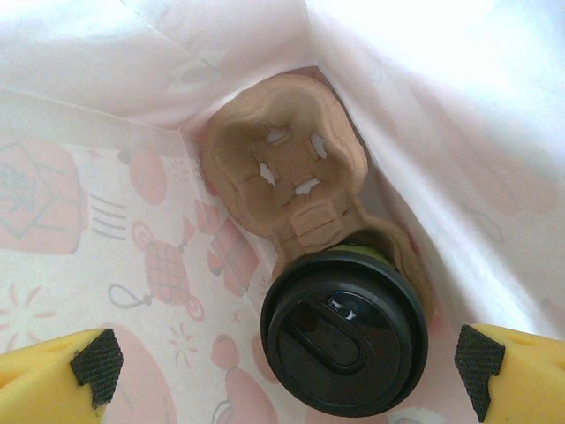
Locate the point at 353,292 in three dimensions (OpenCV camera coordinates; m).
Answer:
(0.033, 0.039, 0.165)

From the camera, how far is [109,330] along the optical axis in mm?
89

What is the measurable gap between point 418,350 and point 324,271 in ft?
0.195

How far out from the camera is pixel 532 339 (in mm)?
79

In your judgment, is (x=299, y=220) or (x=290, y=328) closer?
(x=290, y=328)

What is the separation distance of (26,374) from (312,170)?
223 mm

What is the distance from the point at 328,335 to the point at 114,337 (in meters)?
0.109

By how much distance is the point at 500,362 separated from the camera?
7.7 cm

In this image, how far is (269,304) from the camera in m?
0.184

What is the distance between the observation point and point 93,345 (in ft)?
0.268

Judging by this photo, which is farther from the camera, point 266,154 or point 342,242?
point 266,154

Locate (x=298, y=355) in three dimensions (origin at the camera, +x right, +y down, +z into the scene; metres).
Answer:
(0.007, 0.073, 0.175)

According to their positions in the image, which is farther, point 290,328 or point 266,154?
point 266,154

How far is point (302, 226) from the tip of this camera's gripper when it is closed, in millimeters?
159

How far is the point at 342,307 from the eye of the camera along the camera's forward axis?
0.168 meters

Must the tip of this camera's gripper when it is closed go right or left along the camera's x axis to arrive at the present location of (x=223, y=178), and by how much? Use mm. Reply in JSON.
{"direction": "left", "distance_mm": 47}

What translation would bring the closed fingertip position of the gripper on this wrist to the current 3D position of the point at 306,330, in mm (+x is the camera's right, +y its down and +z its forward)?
(10, 25, 81)

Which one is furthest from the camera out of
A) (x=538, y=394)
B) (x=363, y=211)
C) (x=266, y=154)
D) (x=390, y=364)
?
(x=266, y=154)

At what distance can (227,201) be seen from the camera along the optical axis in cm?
26.0

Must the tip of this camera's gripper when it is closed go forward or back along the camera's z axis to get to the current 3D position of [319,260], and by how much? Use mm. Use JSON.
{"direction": "forward", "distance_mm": 87}

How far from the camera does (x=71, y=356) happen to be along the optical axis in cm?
7.4

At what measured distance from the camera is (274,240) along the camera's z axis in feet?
0.846

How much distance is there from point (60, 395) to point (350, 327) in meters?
0.126

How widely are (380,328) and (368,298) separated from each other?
0.61 inches

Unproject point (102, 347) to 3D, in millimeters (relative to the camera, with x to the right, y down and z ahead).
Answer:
(-46, 34, 86)

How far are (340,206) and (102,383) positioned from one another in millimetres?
185

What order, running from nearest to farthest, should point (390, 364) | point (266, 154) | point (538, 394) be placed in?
point (538, 394) → point (390, 364) → point (266, 154)
